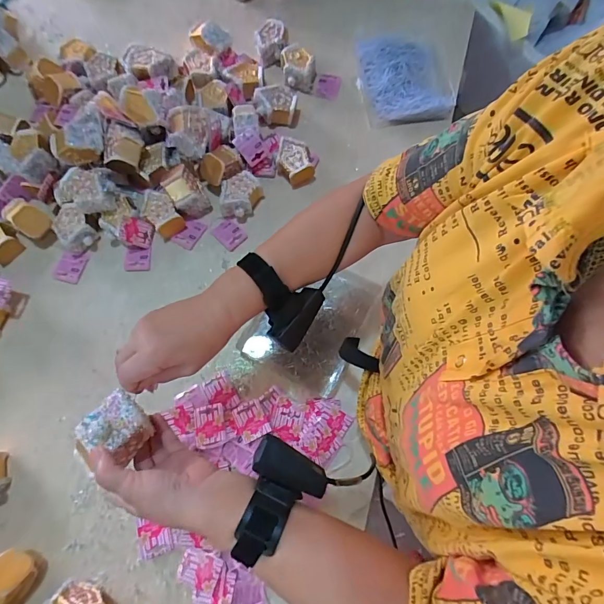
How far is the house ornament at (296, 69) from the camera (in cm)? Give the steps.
Edges: (298, 46), (298, 90)
True size ≈ 9.3 cm
Size in pixels = 90 − 46 = 44 px
Focal length ≈ 380 px
Distance from the camera = focal length × true size ÷ size in pixels = 380 × 9.3 ÷ 44 = 80.3 cm
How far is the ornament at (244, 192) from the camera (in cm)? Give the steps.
Edges: (244, 170), (244, 219)
True size ≈ 9.2 cm
Size in pixels = 219 − 170 = 49 px
Distance from the camera = focal length × true size ÷ size in pixels = 380 × 9.2 ÷ 49 = 71.3 cm
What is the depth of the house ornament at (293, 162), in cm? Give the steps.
Edges: (293, 138), (293, 188)
True size ≈ 9.6 cm
Size in pixels = 188 − 138 = 50 px
Distance from the camera = focal length × true size ÷ size in pixels = 380 × 9.6 ÷ 50 = 73.0 cm
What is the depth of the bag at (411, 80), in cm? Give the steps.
Edges: (359, 85), (450, 85)
True size ≈ 19.3 cm
Size in pixels = 450 − 359 = 91 px
Distance from the camera = focal length × true size ÷ size in pixels = 380 × 19.3 ÷ 91 = 80.6 cm
